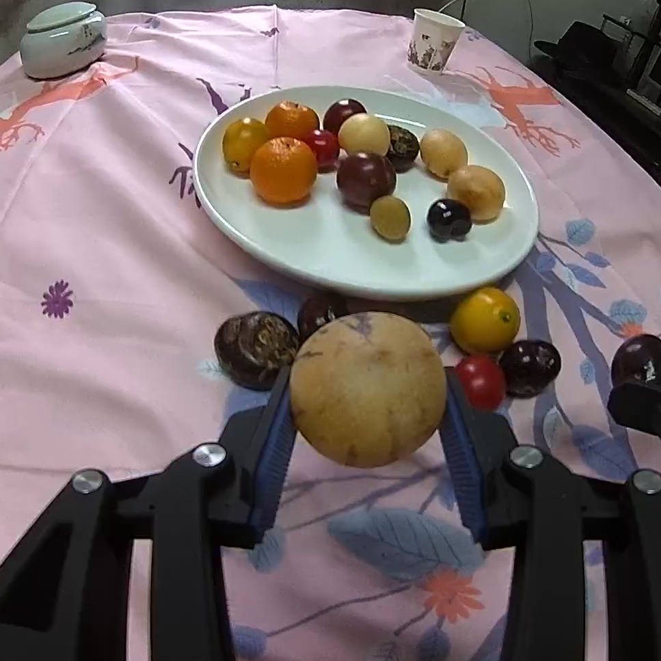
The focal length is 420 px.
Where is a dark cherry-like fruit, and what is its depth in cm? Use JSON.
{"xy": [531, 364], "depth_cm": 20.4}
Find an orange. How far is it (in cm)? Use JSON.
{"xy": [284, 163], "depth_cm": 26.4}
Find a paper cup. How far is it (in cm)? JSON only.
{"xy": [436, 34], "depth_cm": 48.2}
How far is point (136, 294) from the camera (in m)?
0.22
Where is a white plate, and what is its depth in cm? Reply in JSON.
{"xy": [322, 244], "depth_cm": 26.6}
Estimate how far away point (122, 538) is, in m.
0.06
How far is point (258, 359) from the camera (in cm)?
18.8
